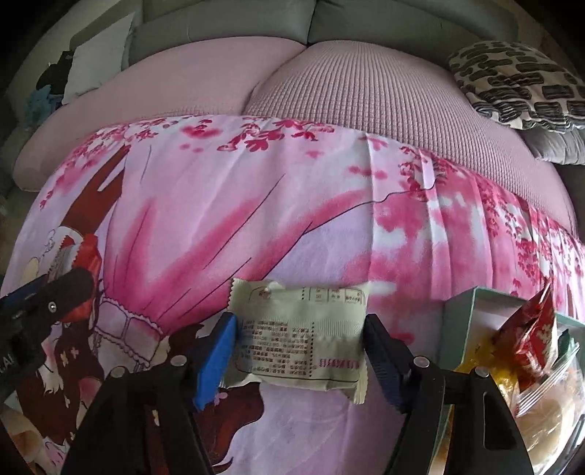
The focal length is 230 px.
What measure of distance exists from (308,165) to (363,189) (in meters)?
0.05

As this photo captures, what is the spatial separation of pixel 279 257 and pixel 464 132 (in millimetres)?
295

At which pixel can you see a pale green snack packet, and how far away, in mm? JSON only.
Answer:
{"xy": [300, 335], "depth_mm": 100}

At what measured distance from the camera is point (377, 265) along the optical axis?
132mm

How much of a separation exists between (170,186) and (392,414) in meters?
0.22

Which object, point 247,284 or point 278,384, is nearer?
point 278,384

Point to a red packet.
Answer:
(538, 329)

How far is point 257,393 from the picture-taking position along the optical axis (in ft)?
0.34

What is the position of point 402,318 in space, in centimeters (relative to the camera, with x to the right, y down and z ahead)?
(6.3, 3.6, 11.9)

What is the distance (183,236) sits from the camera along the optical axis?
136 mm

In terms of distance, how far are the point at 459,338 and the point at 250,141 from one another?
20.9 cm

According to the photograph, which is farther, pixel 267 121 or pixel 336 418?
pixel 267 121

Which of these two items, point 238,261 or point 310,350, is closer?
point 310,350

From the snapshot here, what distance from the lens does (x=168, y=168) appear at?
6.24 inches

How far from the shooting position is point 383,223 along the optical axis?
0.14 meters

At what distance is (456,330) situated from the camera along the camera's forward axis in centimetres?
9.8

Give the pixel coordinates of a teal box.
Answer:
(471,322)

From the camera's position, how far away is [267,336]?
0.10 meters

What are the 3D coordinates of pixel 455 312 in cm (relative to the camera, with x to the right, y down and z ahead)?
(9.4, 3.2, 10.6)

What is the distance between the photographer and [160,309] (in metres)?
0.12

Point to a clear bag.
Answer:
(548, 413)
